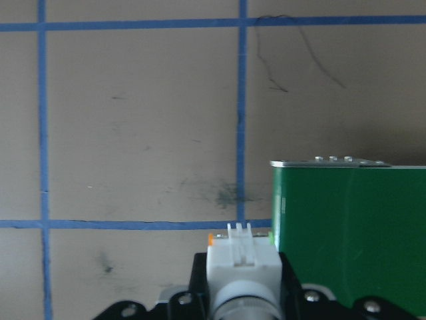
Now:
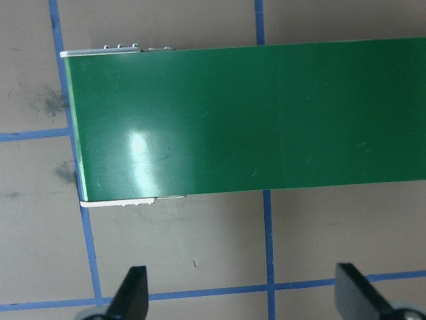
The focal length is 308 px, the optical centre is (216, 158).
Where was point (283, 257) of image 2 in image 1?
out of view
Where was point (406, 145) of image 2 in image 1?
out of view
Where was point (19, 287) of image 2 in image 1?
out of view
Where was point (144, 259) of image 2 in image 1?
out of view
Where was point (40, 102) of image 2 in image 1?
[212, 193]
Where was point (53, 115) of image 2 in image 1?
[224, 207]
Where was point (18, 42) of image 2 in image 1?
[200, 133]
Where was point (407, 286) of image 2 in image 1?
out of view
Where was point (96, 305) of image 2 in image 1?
out of view
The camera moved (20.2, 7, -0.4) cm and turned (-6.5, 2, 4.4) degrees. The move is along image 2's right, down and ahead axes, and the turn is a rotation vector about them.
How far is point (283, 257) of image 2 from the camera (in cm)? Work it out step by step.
Match in image 1: out of view, so can't triangulate
Estimated depth ≈ 42.3 cm
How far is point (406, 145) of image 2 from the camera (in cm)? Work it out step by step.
Match in image 1: out of view, so can't triangulate
Estimated depth ≈ 32.9 cm
